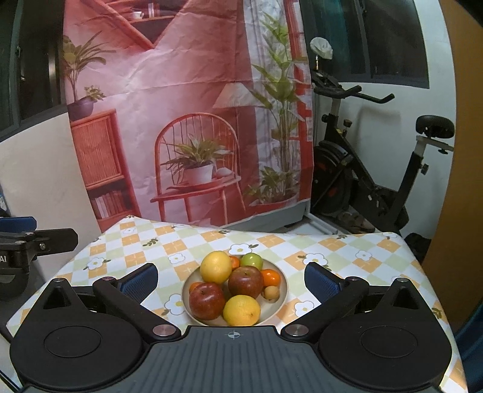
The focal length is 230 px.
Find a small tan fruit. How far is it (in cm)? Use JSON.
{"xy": [271, 292], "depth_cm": 37.7}
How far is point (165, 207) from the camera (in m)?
1.036
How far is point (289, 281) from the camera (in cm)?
42.8
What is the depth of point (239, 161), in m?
1.112
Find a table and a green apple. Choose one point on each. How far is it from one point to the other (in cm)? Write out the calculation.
Table: pixel (338, 251), depth ≈ 48.8 cm
Green apple: pixel (251, 261), depth ≈ 43.2 cm
Offset across the image ≈ 21.5 cm
Depth offset = 48.8 - 43.2 = 5.6 cm
Straight-line distance = √(offset across the image² + depth offset²) = √(21.5² + 5.6²) = 22.2 cm
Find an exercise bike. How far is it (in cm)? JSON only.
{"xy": [353, 160], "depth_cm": 113.7}
